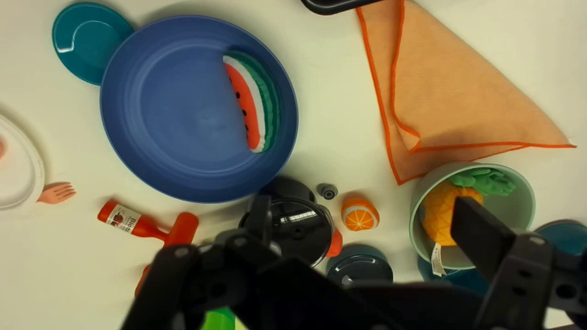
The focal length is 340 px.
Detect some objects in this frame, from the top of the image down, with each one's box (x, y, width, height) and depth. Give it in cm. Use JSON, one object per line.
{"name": "orange cloth", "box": [357, 0, 217, 184], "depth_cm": 47.3}
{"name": "blue plate", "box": [52, 2, 82, 83], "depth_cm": 41.0}
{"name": "blue plate", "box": [100, 16, 198, 187], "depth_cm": 46.1}
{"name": "watermelon slice toy", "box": [223, 51, 58, 102], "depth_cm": 40.4}
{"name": "white plate", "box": [0, 115, 44, 98], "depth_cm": 48.3}
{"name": "light green bowl", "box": [409, 162, 126, 108], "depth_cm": 49.5}
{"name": "pineapple plush toy", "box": [419, 168, 97, 78], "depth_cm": 48.5}
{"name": "small gray knob", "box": [317, 183, 21, 17], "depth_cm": 52.2}
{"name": "toy orange half", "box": [341, 198, 38, 33], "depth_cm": 50.6}
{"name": "black pot lid", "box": [271, 198, 61, 68], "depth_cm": 45.1}
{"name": "red sauce bottle", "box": [98, 200, 70, 42], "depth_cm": 49.1}
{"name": "black pot lid", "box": [327, 254, 66, 32], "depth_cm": 55.9}

